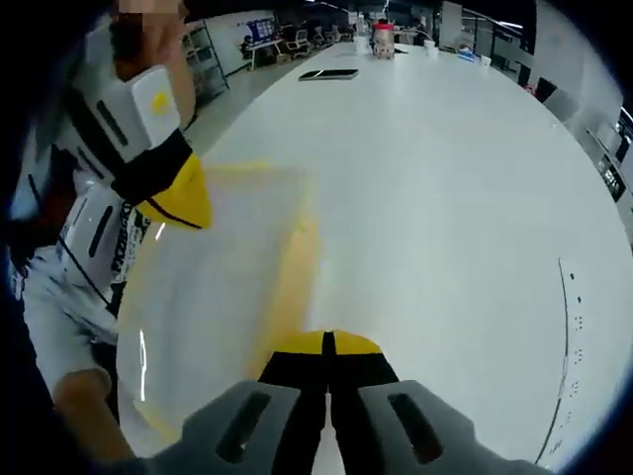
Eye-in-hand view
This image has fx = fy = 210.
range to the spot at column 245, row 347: 15.0 cm
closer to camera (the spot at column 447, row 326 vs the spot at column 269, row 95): the spot at column 447, row 326
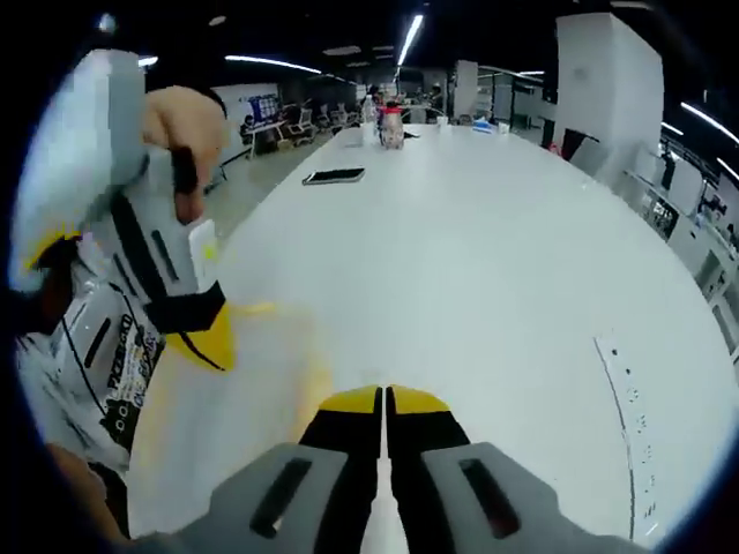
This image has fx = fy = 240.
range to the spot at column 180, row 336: 9.7 cm
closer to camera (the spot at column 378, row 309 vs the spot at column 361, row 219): the spot at column 378, row 309
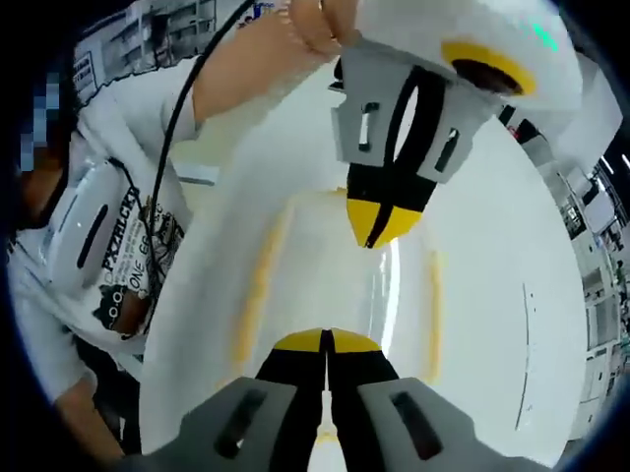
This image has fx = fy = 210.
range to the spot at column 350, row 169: 10.7 cm
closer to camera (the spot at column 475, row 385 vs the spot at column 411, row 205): the spot at column 411, row 205
